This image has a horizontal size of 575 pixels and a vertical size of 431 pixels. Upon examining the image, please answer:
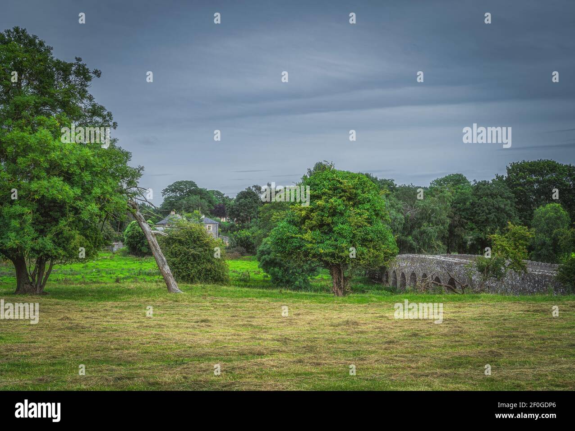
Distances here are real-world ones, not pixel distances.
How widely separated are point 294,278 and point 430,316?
25729mm

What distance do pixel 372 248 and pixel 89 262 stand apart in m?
43.3

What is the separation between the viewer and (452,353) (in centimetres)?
1226

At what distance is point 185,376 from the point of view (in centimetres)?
1004

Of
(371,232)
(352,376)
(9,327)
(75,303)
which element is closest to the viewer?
(352,376)

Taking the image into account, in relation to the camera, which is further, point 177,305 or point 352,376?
point 177,305

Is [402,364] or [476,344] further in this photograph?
[476,344]

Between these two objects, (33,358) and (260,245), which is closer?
(33,358)

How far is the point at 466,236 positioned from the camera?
6604 centimetres

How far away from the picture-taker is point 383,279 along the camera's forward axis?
56921 millimetres

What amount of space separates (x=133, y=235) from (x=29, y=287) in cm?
4487

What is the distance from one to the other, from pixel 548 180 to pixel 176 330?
226 feet

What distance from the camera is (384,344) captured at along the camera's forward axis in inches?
531

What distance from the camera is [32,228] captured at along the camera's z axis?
22.6 m

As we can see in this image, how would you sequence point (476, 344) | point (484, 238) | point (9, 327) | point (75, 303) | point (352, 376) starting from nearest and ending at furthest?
point (352, 376) → point (476, 344) → point (9, 327) → point (75, 303) → point (484, 238)

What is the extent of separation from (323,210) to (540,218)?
129 ft

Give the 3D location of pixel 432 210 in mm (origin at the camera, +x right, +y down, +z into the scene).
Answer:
(16786, -546, 57195)

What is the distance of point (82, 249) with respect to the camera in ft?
81.7

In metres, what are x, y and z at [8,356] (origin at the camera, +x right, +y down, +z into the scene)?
(-6.76, 3.41, 11.89)

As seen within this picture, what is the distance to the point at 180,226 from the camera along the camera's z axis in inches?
1566

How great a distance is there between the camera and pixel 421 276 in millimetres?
43017

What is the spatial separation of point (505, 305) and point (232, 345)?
13709 millimetres

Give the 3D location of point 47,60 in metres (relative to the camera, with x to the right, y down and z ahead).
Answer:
(-12.59, -8.13, 25.81)
